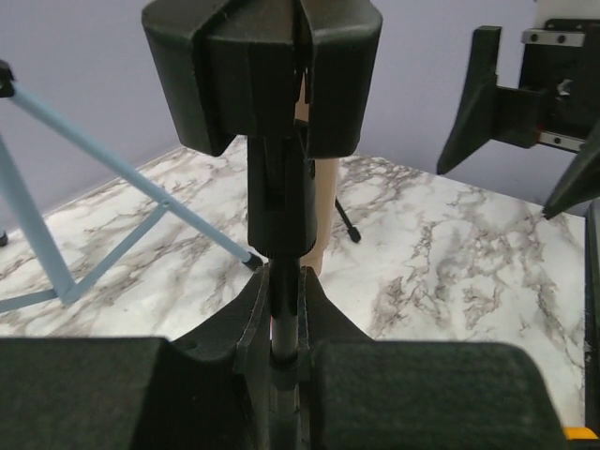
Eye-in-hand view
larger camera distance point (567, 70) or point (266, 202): Point (567, 70).
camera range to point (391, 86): 0.691 m.
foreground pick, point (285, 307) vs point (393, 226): Point (285, 307).
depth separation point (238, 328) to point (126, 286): 0.359 m.
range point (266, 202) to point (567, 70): 0.304 m.
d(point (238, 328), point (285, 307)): 0.039 m.
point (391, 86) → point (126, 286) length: 0.567 m.
